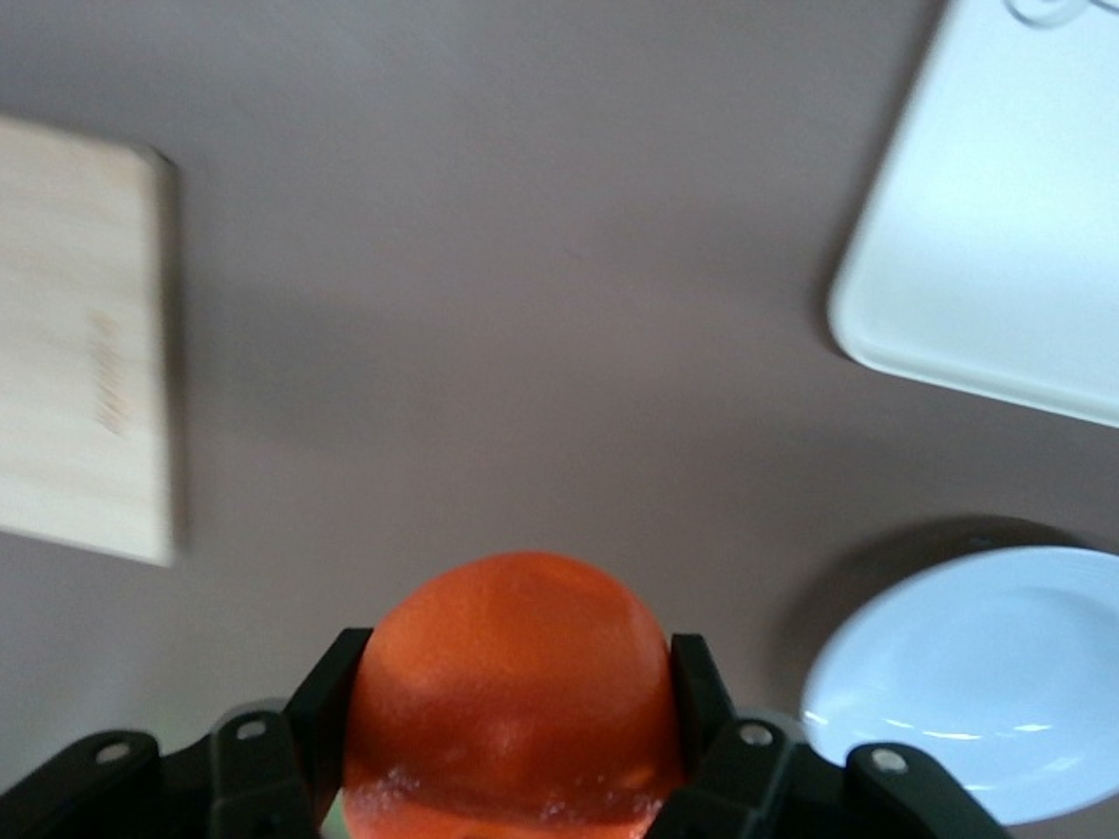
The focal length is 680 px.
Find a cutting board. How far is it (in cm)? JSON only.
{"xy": [88, 481], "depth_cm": 39.1}
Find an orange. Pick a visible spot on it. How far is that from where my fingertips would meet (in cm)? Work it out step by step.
Where the fingertips would meet: pixel (522, 683), depth ≈ 16.4 cm
Orange: pixel (514, 715), depth ≈ 12.6 cm
Forward = object depth - fingertip depth = 12.6 - 16.4 = -3.8 cm
Right of the fingertips ≈ 0.1 cm
Down from the fingertips ≈ -0.8 cm
Straight-line distance = √(forward² + right² + down²) = √((-3.8)² + 0.1² + (-0.8)²) = 3.9 cm
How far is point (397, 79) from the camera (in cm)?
30.4
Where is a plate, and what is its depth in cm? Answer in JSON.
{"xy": [981, 663], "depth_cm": 40.8}
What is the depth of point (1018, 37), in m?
0.281
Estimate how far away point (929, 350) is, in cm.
33.5
